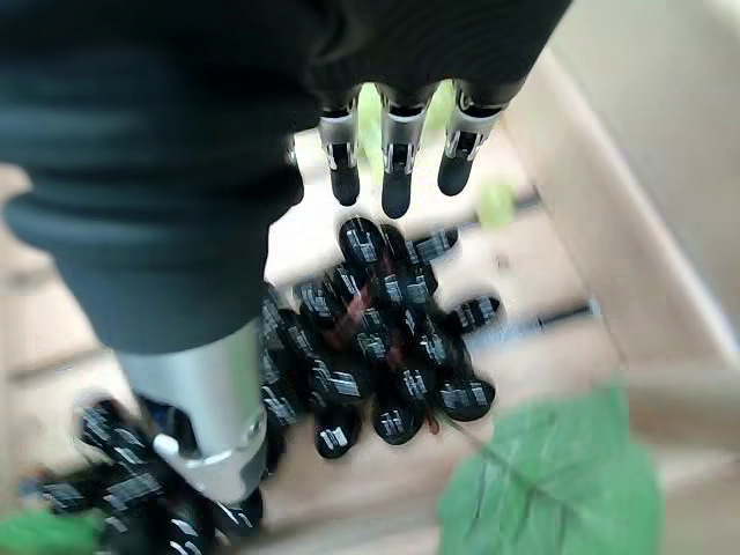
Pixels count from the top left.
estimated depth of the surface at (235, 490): 14.3 cm
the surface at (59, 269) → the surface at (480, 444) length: 22.9 cm
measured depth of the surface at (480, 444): 22.7 cm
